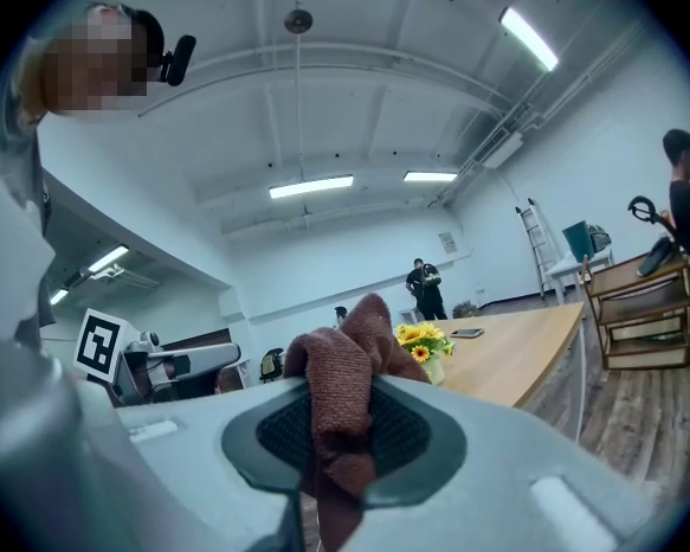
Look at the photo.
The depth of point [407, 229] is 14 feet.
Weighing point [231, 374] against point [502, 283] for camera distance, the nearer is point [231, 374].
The estimated distance from point [510, 300] to point [231, 374] is 20 feet.
